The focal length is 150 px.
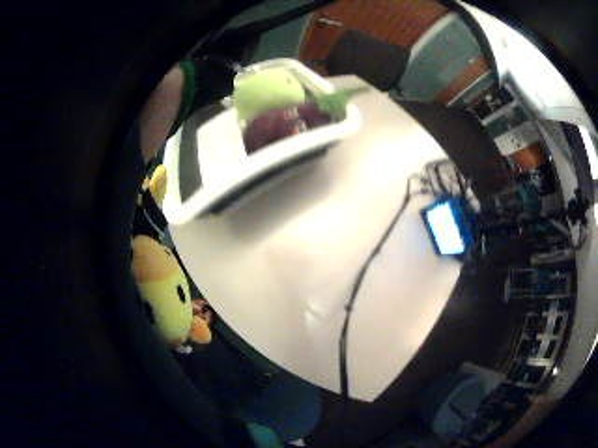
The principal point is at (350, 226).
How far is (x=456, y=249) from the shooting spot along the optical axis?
275 millimetres

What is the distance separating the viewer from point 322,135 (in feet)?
0.509
